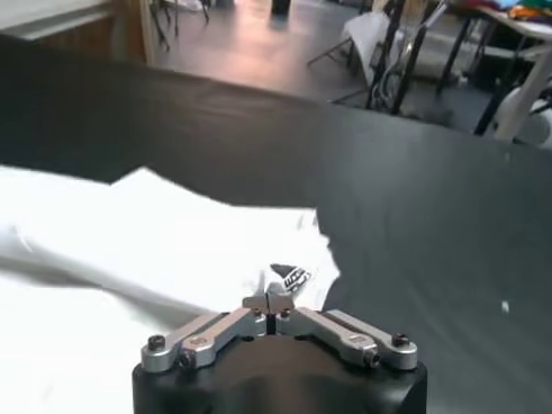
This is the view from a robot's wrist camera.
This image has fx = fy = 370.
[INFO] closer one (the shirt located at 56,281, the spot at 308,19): the shirt located at 56,281
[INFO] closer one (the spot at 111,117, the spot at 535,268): the spot at 535,268
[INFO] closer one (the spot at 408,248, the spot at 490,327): the spot at 490,327
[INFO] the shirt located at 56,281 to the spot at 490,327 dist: 31 centimeters
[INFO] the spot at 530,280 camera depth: 32 centimeters
